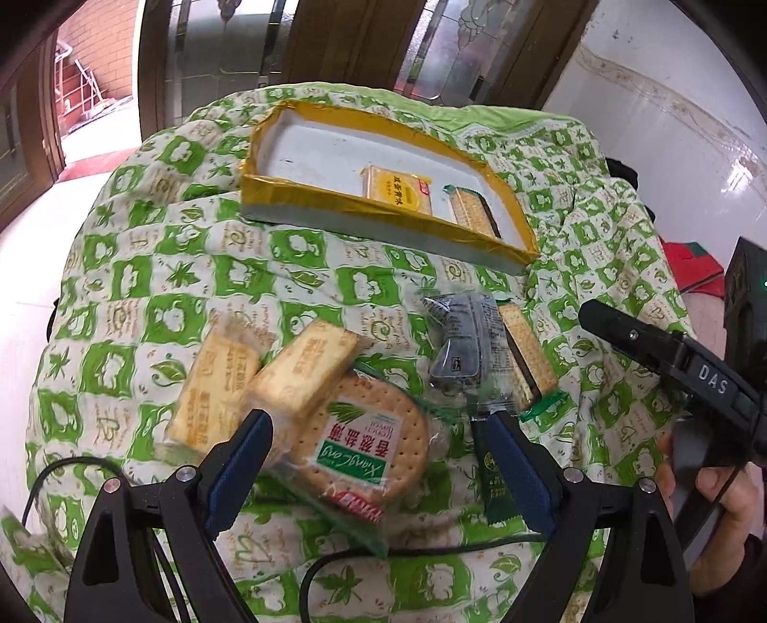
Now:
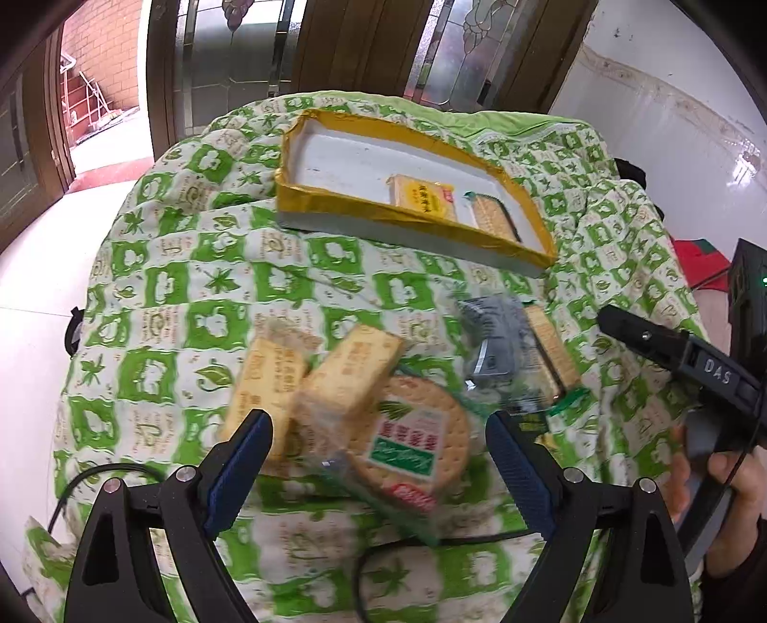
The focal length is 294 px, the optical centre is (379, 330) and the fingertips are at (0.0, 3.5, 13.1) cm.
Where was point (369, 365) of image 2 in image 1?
[321, 363]
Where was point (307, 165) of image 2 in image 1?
[280, 156]
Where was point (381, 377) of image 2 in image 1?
[333, 377]
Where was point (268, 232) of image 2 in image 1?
[231, 225]
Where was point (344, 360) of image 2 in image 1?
[296, 358]
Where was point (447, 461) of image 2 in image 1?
[400, 469]
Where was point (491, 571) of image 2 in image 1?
[448, 585]
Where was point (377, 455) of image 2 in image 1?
[323, 459]
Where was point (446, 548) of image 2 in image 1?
[400, 559]
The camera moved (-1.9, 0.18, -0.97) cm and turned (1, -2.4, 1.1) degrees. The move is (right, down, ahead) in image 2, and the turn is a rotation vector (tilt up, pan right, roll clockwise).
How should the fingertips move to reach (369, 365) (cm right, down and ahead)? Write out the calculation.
Same point in image 1: (321, 363)
Lens distortion: small
Corrected for the turn = (321, 363) rotated by (-1, 2.4, -1.1) degrees = (334, 369)
Shift in x = 334 - 369 = -35 px
Pixels from centre = 334 - 379 = -45 px
Depth = (focal length × move right - pixels from centre × move ahead) / shift = (294 × (-1.9) - (-45) × (-0.97)) / (-35) = (-558.6 - 43.65) / (-35) = -602.25 / (-35) = 17.2 cm
Right of the camera = (x - centre x) × depth / focal length = (369 - 379) × 17.2 / 294 = -0.6 cm
Down from the camera = (y - centre y) × depth / focal length = (365 - 330) × 17.2 / 294 = 2.0 cm
From the fingertips = (right, down, depth) - fingertips = (-0.6, 2.0, 17.2) - (0.0, 3.5, 13.1) = (-0.6, -1.5, 4.1) cm
Between the fingers? no
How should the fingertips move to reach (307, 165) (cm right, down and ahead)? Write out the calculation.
Same point in image 1: (280, 156)
Lens distortion: too large to triangulate
Depth ≈ 27.4 cm
Right of the camera ≈ -7.8 cm
Down from the camera ≈ -17.8 cm
From the fingertips = (right, down, depth) - fingertips = (-7.8, -17.8, 27.4) - (0.0, 3.5, 13.1) = (-7.8, -21.3, 14.3) cm
Between the fingers? no
